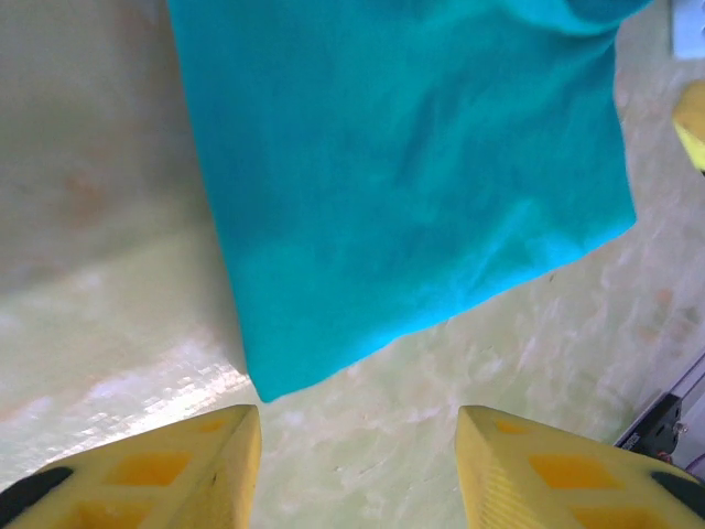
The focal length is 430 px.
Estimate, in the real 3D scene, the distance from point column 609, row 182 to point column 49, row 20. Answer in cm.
Around 24.1 cm.
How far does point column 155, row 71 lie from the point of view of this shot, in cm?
Around 12.0 cm.
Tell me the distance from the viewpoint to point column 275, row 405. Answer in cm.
Around 16.7 cm.
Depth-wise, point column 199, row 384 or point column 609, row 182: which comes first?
Point column 199, row 384.
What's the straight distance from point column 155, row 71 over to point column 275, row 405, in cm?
Around 12.1 cm.
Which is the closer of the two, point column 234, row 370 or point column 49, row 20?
Point column 49, row 20.
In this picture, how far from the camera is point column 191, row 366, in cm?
Around 14.4 cm.
